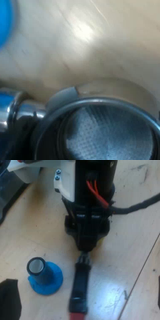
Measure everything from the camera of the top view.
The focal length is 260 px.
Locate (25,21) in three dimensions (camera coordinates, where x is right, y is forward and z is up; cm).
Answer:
(-2.7, 13.2, 3.0)

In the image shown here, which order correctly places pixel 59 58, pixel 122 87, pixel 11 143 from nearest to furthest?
pixel 11 143 < pixel 122 87 < pixel 59 58

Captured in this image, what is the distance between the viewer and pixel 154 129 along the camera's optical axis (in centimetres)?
9.5

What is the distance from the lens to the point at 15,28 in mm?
135

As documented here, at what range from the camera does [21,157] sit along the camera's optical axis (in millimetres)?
92

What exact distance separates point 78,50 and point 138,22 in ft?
0.107

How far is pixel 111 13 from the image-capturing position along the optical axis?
4.62 inches

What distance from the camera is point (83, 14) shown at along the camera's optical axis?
12.2 centimetres

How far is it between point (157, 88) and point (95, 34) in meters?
0.040

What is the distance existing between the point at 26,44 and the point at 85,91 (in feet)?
0.167

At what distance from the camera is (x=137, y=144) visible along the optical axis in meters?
0.117

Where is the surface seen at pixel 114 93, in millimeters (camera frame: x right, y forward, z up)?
(14, 100, -5)

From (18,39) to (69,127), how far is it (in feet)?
0.174

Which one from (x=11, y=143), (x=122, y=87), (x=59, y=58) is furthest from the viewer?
(x=59, y=58)

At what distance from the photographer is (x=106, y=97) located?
96 mm

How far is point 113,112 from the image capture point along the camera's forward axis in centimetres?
11.6

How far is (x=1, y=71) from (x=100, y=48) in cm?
5.9

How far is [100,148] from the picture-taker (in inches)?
4.80

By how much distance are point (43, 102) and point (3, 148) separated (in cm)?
6.6

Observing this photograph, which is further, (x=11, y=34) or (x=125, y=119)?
(x=11, y=34)

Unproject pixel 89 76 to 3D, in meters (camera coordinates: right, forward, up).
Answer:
(0.005, 0.132, 0.002)

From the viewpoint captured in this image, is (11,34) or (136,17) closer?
(136,17)

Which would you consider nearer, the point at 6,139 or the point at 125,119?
the point at 6,139
